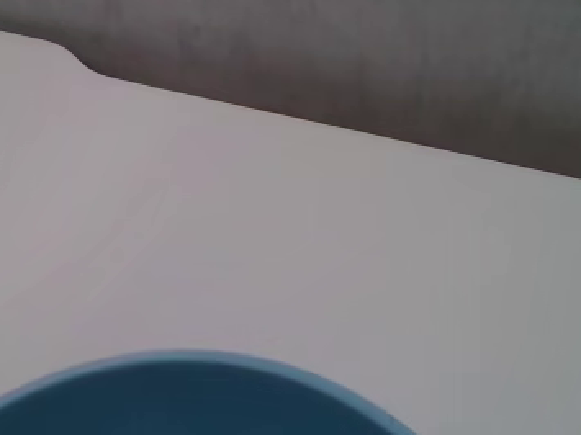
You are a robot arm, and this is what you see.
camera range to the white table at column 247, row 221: 48.1 centimeters
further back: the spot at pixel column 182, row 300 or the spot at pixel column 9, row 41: the spot at pixel column 9, row 41
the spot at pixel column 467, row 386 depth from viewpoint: 39.2 centimeters
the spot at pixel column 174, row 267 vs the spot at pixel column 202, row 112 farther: the spot at pixel column 202, row 112
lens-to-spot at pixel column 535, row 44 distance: 49.8 centimeters
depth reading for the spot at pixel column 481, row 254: 45.8 centimeters
